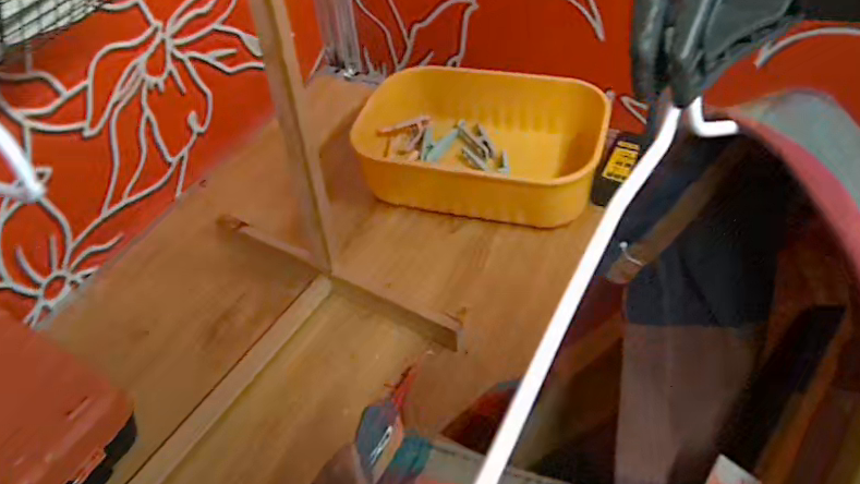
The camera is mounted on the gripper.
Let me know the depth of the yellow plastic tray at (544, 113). That's 78.7 cm.
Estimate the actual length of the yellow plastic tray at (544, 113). Maybe 25.1 cm.
